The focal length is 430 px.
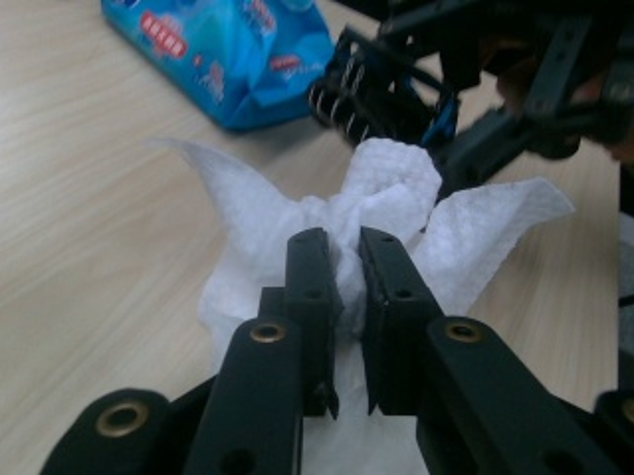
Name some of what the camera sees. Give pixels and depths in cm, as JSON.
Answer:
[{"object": "crumpled white paper towel", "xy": [389, 194], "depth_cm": 12.5}]

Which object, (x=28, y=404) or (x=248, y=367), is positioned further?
(x=28, y=404)

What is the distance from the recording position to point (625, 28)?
146 millimetres

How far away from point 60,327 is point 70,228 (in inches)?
2.23

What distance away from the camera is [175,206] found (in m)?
0.240

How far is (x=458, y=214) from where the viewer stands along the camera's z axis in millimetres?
142

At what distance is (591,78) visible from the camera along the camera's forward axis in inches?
6.34

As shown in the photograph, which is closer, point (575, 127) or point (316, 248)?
point (316, 248)

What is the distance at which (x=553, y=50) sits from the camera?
6.14 inches

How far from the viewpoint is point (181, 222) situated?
23.4 cm

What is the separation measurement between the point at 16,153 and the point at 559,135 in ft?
0.875

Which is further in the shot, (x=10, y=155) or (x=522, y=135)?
(x=10, y=155)

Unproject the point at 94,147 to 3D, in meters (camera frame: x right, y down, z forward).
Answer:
(-0.135, -0.054, 0.254)

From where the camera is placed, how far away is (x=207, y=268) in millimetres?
219

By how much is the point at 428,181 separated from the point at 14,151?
0.760 feet

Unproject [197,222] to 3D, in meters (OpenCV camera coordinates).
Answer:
(-0.067, -0.008, 0.236)

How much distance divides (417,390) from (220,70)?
0.249 m

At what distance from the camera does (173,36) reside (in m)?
0.298
